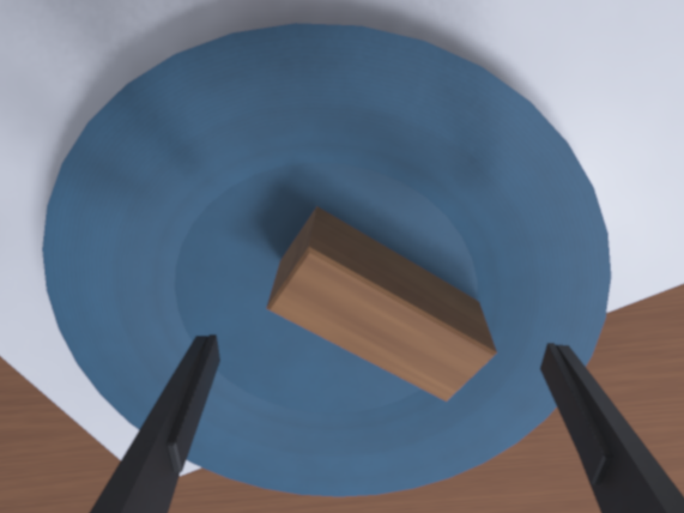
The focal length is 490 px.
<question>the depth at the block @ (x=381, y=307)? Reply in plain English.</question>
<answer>The block @ (x=381, y=307) sits 7.2 in from the camera.</answer>
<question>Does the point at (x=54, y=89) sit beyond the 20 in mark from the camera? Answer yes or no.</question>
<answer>no</answer>
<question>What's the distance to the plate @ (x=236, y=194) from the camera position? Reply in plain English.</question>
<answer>The camera sees the plate @ (x=236, y=194) at a depth of 8.0 in.</answer>
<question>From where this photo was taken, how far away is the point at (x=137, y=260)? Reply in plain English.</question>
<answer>From the viewpoint of this photo, the point at (x=137, y=260) is 8.5 in away.</answer>
